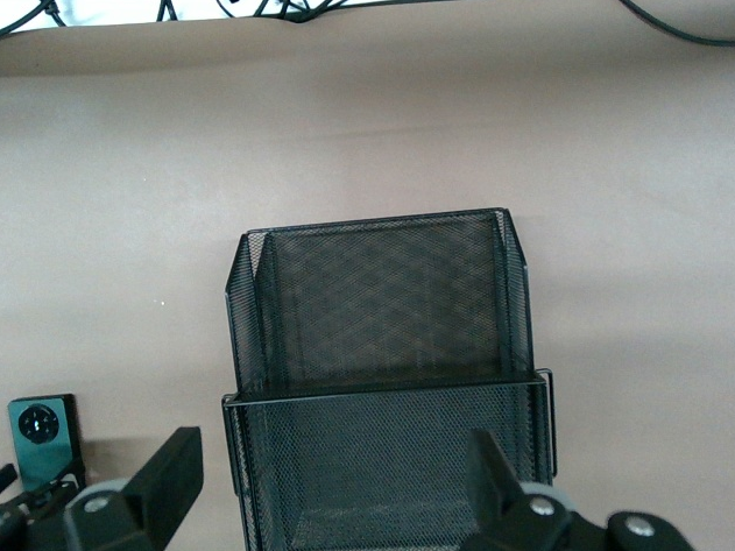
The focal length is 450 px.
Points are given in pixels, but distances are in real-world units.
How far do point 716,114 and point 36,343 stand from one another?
78.0 cm

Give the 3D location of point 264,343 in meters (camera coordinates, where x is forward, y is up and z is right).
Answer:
(0.447, -0.067, -0.101)

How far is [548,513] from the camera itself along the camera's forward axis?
3.97 inches

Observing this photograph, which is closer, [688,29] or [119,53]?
[688,29]

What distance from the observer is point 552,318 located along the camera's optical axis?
480 millimetres

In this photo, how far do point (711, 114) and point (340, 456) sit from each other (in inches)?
20.13

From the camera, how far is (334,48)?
469mm

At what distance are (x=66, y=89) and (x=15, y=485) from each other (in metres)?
0.465

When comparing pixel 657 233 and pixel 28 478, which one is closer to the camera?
pixel 657 233

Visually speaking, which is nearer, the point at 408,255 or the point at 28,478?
the point at 408,255

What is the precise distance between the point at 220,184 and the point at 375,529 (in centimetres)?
39.9

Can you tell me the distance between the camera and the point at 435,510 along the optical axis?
463 millimetres

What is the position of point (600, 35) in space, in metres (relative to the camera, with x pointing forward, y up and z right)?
(0.452, 0.243, 0.236)

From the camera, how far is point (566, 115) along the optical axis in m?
0.461

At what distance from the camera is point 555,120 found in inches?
18.19

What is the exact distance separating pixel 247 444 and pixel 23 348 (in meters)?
0.336

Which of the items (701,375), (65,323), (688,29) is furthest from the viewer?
(65,323)

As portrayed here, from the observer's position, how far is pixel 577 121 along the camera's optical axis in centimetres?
46.1

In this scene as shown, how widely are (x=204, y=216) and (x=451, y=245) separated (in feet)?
0.885

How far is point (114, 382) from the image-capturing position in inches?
20.38

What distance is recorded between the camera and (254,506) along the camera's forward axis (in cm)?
38.3

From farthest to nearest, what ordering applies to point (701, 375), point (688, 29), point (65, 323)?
1. point (65, 323)
2. point (701, 375)
3. point (688, 29)

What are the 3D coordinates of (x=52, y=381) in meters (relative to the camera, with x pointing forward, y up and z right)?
(0.523, -0.124, -0.368)
